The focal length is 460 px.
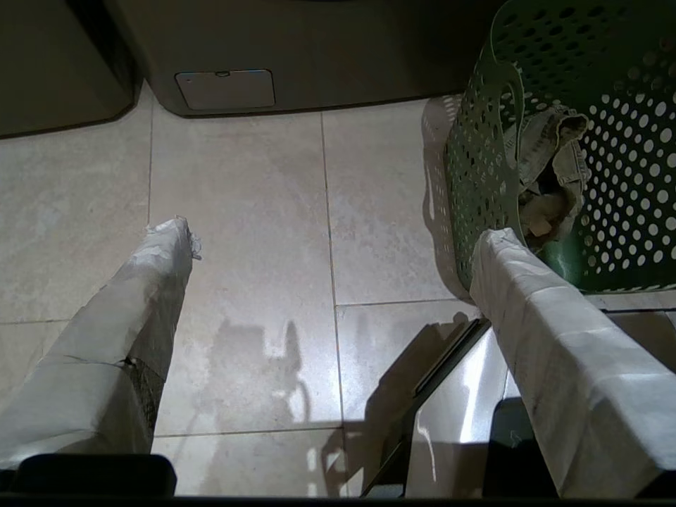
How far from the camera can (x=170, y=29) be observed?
0.674m

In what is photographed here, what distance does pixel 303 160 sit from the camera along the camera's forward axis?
3.056 ft

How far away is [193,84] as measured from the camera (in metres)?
0.807

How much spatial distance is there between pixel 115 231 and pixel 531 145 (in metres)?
0.791

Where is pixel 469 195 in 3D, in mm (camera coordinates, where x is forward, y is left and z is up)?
(760, -208, 93)

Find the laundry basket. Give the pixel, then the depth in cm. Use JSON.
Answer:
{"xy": [639, 155], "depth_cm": 74.1}

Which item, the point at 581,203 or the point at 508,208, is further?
the point at 581,203

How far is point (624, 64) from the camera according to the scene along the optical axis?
753 millimetres

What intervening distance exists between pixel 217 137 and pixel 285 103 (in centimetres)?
15.6

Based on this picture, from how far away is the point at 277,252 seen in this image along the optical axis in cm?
88.2

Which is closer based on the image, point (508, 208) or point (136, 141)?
point (508, 208)

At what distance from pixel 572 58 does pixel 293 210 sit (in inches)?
20.98

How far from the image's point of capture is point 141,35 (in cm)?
68.4

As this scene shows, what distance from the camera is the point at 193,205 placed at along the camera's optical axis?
895 mm

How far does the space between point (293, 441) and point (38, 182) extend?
0.728 meters

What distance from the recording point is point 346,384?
0.827 meters

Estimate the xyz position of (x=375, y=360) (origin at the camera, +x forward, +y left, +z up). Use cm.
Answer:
(84.1, -6.6, -19.2)
